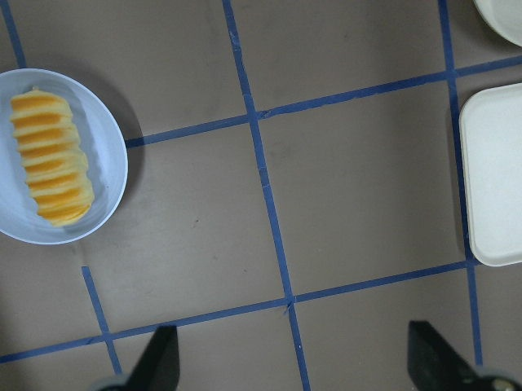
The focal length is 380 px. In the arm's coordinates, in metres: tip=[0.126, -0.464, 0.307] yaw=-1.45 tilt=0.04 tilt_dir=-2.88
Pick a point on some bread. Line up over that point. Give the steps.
Bread: pixel (55, 163)
Spot straight below the gripper: (271, 207)
Error right in the picture ~ -0.237 m
Error up in the picture ~ 0.062 m
Picture right, in the arm's axes = (cos(yaw), sin(yaw)) = (cos(-1.45), sin(-1.45)) = (0.121, -0.993)
Picture up, in the arm's axes = (-sin(yaw), cos(yaw)) = (0.993, 0.121)
Move = error right * picture right + error up * picture up = -0.237 * (0.121, -0.993) + 0.062 * (0.993, 0.121) = (0.033, 0.243) m
Goal = tip + move = (0.126, -0.464) + (0.033, 0.243) = (0.159, -0.221) m
Distance to move = sqrt(0.033**2 + 0.243**2) = 0.245 m
Lined up before the move (within 0.02 m)? 0.245 >= 0.02, so no
